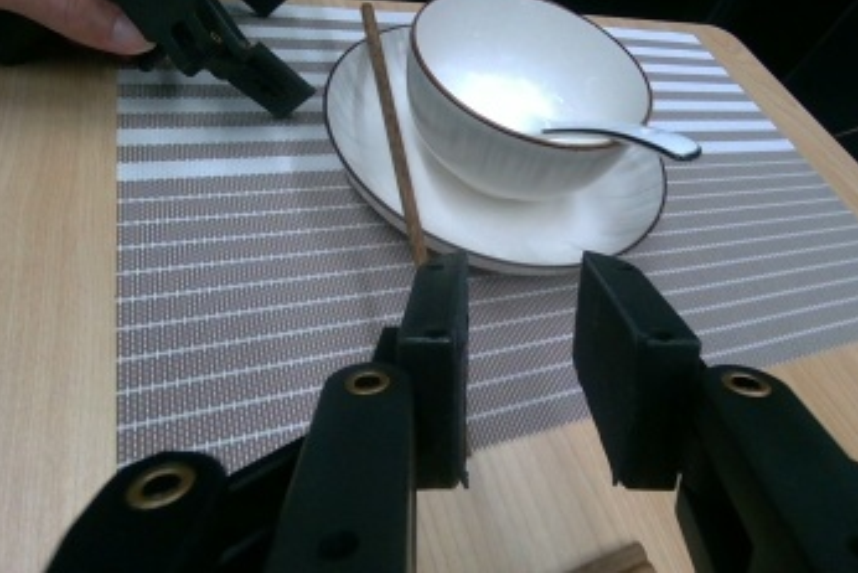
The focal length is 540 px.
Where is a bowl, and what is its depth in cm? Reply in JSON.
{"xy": [517, 68], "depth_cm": 27.8}
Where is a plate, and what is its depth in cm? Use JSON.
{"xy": [524, 239], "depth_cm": 26.8}
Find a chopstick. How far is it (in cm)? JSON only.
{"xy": [410, 214], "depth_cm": 21.9}
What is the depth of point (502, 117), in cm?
27.1
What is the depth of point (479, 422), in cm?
21.2
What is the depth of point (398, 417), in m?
0.064
